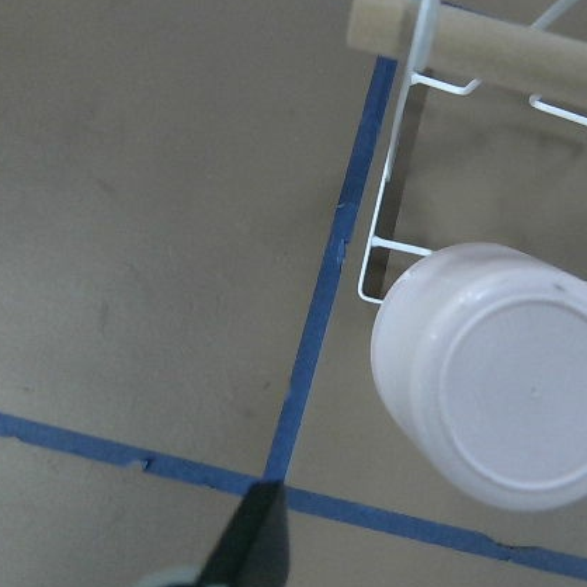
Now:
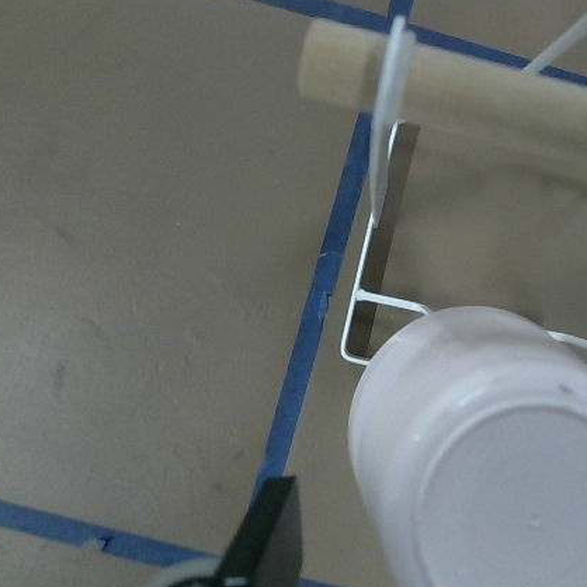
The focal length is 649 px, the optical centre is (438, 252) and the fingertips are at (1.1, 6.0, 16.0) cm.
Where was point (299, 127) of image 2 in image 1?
[318, 88]
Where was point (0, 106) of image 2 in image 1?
[43, 68]
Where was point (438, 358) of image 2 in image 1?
[452, 274]
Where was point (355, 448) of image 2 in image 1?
[379, 357]
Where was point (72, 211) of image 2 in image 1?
[112, 165]
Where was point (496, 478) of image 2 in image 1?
[504, 357]
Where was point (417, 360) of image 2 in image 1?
[434, 277]
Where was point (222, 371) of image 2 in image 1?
[251, 310]
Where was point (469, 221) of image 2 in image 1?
[473, 175]
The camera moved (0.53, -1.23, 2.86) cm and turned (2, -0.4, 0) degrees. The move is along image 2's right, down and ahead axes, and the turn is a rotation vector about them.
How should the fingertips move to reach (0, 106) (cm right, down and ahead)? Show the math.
In image 1: (43, 68)
Lens distortion: small
With the camera's turn undone = (43, 68) rotated by (-2, 0.4, 0) degrees = (53, 93)
Disparity in x = 53 − 0 = 53 px
Pixels from centre = 53 − 438 = -385 px
Depth = (focal length × move right − pixels from centre × move ahead) ÷ disparity = (649 × 0.53 − (-385) × 2.86) ÷ 53 = (343.97 − (-1101.1)) ÷ 53 = 1445.07 ÷ 53 = 27.3 cm
Right of the camera = (x − centre x) × depth ÷ focal length = (0 − 438) × 27.3 ÷ 649 = -18.4 cm
Down from the camera = (y − centre y) × depth ÷ focal length = (106 − 252) × 27.3 ÷ 649 = -6.1 cm
From the fingertips = (right, down, depth) − fingertips = (-18.4, -6.1, 27.3) − (1.1, 6.0, 16.0) = (-19.5, -12.1, 11.3) cm
Between the fingers? no
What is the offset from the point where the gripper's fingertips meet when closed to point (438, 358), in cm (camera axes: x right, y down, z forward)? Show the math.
In image 1: (452, 274)
Lens distortion: small
With the camera's turn undone = (452, 274) rotated by (-2, 0.4, 0) degrees = (457, 297)
Disparity in y = 297 − 358 = -61 px
Pixels from centre = 297 − 252 = 45 px
Depth = (focal length × move down − pixels from centre × move ahead) ÷ disparity = (649 × (-1.23) − 45 × 2.86) ÷ (-61) = (-798.27 − 128.7) ÷ (-61) = -926.97 ÷ (-61) = 15.2 cm
Right of the camera = (x − centre x) × depth ÷ focal length = (438 − 438) × 15.2 ÷ 649 = 0.0 cm
Down from the camera = (y − centre y) × depth ÷ focal length = (358 − 252) × 15.2 ÷ 649 = 2.5 cm
From the fingertips = (right, down, depth) − fingertips = (0.0, 2.5, 15.2) − (1.1, 6.0, 16.0) = (-1.1, -3.5, -0.8) cm
Between the fingers? no
